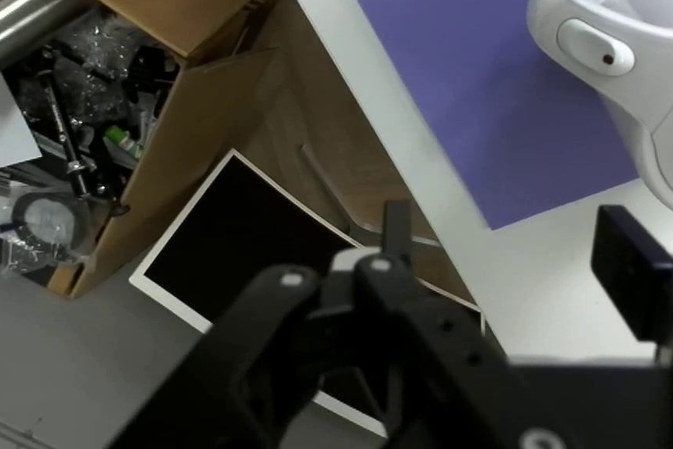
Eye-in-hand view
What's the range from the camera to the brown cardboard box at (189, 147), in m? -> 0.987m.
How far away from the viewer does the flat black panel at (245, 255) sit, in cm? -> 111.5cm.
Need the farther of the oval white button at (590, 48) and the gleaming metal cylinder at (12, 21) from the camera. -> The gleaming metal cylinder.
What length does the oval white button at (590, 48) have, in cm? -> 3.9cm.
